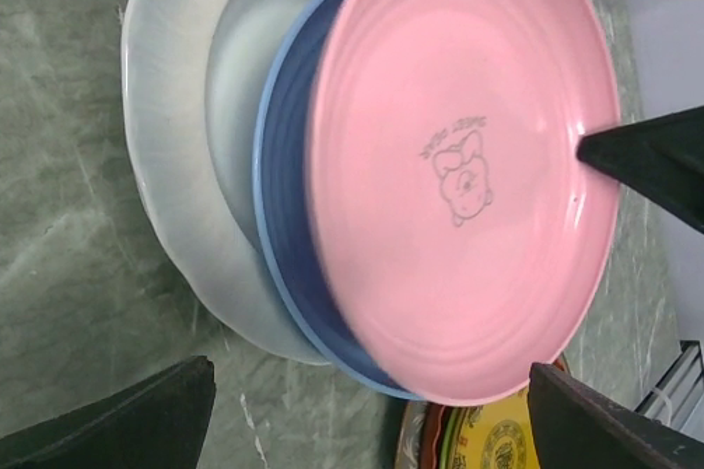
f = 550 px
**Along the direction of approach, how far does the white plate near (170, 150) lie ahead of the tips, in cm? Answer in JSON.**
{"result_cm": 7.1}

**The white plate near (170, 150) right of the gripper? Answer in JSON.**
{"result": false}

